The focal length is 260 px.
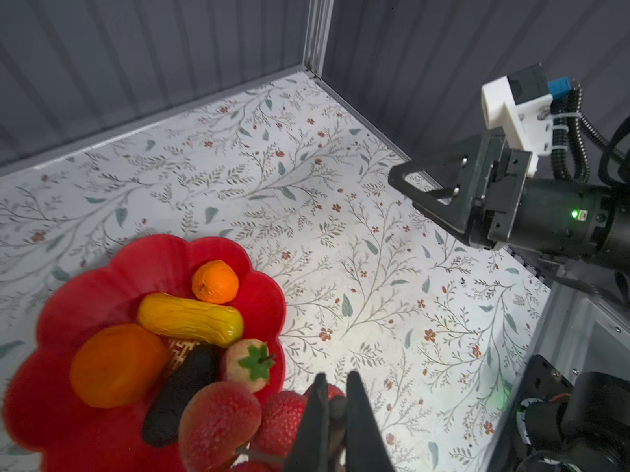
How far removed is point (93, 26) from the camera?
15.61 inches

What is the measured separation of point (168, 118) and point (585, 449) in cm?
73.4

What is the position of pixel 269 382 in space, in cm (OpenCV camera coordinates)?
(-4.8, 14.7, 28.9)

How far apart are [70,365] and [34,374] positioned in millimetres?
25

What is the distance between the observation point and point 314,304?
0.39 m

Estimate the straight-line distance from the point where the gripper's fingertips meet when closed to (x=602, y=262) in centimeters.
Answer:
22.4

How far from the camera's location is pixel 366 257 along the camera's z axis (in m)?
0.44

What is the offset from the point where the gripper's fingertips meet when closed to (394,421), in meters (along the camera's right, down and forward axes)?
(0.096, 0.172, 0.241)

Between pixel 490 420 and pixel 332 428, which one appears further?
pixel 490 420

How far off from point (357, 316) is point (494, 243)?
226 mm

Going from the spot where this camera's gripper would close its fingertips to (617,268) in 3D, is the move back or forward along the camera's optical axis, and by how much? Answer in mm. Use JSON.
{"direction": "forward", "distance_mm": 81}

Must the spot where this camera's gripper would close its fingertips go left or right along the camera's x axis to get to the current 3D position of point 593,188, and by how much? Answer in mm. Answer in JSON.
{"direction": "right", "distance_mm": 203}

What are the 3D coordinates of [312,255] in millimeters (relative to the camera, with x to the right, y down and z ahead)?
(-3, 29, 427)

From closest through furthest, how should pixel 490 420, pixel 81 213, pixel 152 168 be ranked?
pixel 490 420
pixel 81 213
pixel 152 168

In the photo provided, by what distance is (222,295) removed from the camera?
334 millimetres

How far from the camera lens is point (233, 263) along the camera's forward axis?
1.196ft

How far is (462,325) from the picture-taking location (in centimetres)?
40.9

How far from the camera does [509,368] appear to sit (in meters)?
0.39

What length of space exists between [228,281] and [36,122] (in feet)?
1.26

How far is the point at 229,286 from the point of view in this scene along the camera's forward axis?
33.8cm

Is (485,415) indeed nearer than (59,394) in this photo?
No

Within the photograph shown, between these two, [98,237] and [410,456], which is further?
[98,237]

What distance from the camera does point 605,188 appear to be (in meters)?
0.18

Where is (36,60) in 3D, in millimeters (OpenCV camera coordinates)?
(-367, -218, 383)

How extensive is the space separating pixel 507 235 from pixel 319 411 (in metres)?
0.18

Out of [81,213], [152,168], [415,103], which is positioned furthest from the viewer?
[415,103]

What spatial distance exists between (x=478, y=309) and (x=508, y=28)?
419mm
